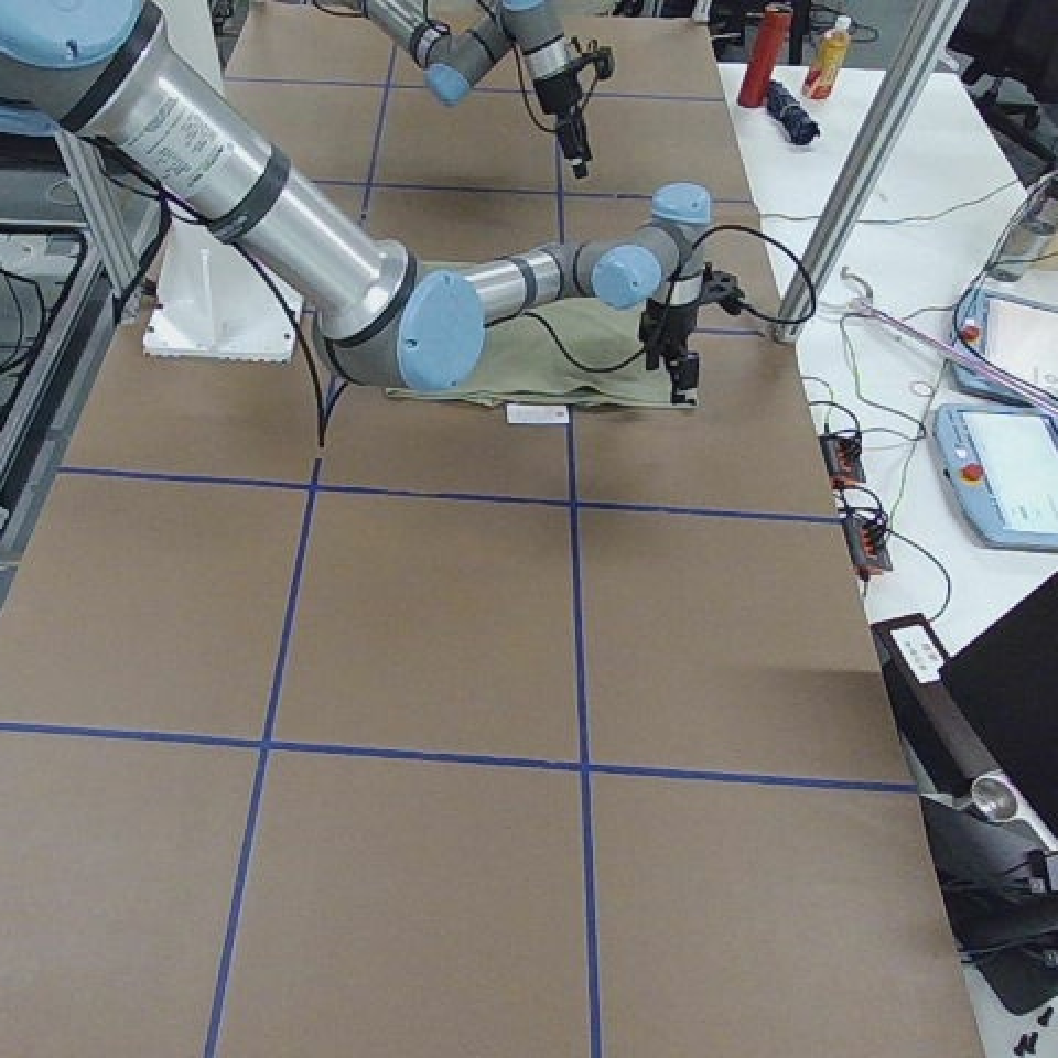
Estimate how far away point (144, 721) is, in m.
1.04
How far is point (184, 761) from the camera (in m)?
1.01
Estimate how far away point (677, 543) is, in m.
1.19
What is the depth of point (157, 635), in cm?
111.0
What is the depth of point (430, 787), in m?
0.99
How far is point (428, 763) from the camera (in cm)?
100.9
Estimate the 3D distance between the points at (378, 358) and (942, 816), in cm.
91.5
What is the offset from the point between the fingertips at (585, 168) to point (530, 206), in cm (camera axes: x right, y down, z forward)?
-7.0, -1.5, 21.5
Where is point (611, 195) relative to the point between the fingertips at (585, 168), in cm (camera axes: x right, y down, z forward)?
10.1, -4.3, 22.8
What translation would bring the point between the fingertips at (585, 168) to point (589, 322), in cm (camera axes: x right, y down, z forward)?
0.8, 27.7, -0.2
